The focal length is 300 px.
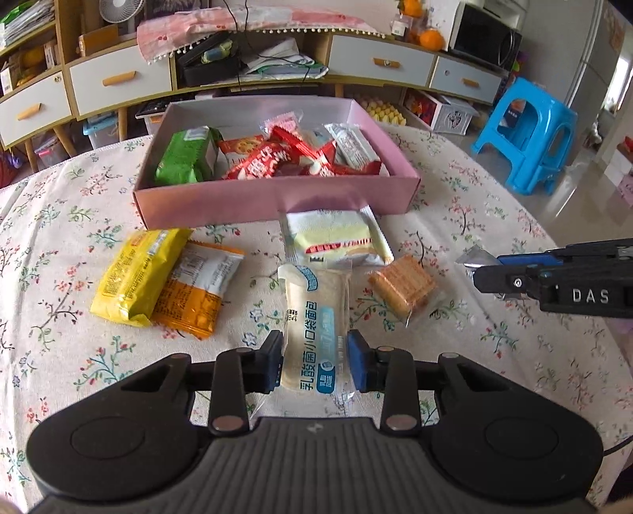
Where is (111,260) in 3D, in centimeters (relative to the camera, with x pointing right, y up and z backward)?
(-17.0, 0.7, -20.5)

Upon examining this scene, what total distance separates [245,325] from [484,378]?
5.95 inches

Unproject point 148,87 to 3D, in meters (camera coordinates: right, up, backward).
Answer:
(-0.552, 0.604, -0.728)

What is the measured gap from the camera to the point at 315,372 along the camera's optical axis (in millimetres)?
138

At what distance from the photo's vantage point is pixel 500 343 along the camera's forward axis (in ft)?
0.670

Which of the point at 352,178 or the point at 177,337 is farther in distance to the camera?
the point at 352,178

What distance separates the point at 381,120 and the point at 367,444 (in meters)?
1.307

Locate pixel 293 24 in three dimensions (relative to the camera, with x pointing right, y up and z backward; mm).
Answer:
(-68, 813, -727)

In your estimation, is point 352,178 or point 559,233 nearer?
point 352,178

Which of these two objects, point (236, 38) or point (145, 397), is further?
point (236, 38)

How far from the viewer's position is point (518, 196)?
1006mm

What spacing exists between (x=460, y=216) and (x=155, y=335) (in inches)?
12.49

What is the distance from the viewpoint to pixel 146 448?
45 millimetres

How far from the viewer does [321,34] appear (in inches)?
32.25

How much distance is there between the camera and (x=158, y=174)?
0.711 feet

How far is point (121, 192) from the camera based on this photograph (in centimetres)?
25.6

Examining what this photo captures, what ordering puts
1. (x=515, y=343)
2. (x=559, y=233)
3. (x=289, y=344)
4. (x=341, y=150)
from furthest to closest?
(x=559, y=233) → (x=341, y=150) → (x=515, y=343) → (x=289, y=344)

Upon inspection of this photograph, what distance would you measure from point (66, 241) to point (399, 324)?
0.309 metres

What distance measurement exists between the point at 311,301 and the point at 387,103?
1.408m

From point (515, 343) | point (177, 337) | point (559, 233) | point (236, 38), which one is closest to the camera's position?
point (177, 337)

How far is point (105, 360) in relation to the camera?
156mm

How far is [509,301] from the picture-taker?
233 mm

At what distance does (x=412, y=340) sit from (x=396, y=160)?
0.188 metres
